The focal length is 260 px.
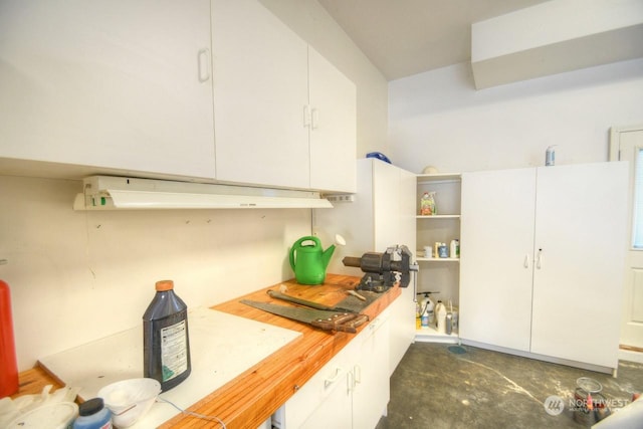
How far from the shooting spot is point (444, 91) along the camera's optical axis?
2.99m

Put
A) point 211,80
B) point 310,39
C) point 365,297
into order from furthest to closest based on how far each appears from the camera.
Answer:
point 310,39 → point 365,297 → point 211,80

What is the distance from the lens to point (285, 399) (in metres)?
0.73

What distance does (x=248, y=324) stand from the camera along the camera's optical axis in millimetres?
1041

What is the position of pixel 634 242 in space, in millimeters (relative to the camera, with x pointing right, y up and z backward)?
(2845, -256, -2355)

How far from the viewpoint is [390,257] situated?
4.86ft

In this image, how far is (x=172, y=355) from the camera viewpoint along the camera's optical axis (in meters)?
0.66

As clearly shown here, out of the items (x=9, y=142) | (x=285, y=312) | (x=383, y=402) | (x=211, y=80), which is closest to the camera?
(x=9, y=142)

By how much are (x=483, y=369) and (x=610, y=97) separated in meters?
2.68

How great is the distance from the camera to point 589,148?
243cm

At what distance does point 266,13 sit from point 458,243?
268 cm

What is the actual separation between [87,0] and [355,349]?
1.42 m

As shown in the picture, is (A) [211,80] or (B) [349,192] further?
(B) [349,192]

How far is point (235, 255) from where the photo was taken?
54.0 inches

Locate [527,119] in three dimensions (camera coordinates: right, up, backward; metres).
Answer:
(2.10, 0.97, -2.63)

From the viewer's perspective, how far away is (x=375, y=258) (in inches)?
58.5

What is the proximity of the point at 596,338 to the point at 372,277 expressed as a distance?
7.06ft

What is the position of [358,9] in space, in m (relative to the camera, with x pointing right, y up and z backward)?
(0.29, 1.63, -2.07)

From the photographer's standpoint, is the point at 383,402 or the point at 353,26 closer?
the point at 383,402

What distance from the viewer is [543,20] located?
204 cm

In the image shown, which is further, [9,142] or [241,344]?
[241,344]

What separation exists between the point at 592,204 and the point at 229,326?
9.30ft

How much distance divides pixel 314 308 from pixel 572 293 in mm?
2383
